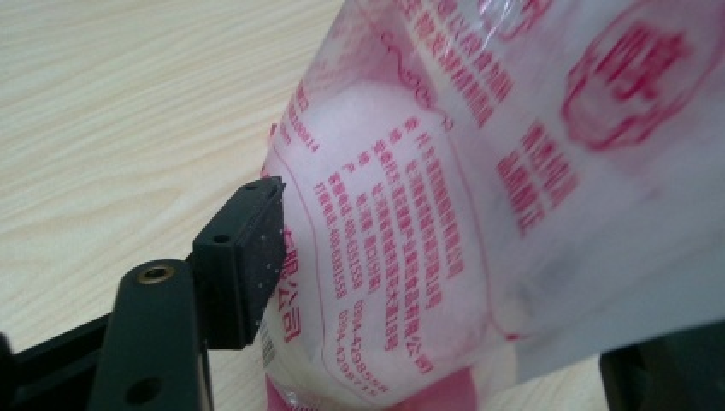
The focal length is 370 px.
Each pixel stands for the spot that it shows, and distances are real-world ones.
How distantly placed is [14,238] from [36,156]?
0.048 m

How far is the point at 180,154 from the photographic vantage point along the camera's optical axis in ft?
0.609

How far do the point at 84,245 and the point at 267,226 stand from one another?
11.3cm

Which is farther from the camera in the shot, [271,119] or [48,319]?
[271,119]

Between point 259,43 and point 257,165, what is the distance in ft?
0.373

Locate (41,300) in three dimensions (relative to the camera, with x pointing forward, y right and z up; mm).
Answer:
(136, -119, -35)

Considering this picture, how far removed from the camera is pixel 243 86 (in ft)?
0.730

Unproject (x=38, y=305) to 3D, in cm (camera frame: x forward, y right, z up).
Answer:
(13.5, -11.9, -3.7)

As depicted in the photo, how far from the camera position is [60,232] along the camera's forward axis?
15.4cm

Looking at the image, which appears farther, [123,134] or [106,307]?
[123,134]

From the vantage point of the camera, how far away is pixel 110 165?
17.8 cm

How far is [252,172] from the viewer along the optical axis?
0.182 metres

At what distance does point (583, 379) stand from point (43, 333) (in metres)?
0.195

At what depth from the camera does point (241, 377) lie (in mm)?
127

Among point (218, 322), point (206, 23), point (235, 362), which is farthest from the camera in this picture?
point (206, 23)

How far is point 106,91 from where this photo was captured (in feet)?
0.687

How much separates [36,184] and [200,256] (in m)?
0.150

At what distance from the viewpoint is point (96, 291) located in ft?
0.460

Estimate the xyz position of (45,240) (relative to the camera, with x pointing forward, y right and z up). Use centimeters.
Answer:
(15.1, -13.0, -1.4)

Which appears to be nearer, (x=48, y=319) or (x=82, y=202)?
(x=48, y=319)

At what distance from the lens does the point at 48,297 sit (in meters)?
0.137

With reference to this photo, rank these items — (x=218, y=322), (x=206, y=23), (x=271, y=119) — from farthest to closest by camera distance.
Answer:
1. (x=206, y=23)
2. (x=271, y=119)
3. (x=218, y=322)

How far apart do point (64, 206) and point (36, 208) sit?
0.011 m
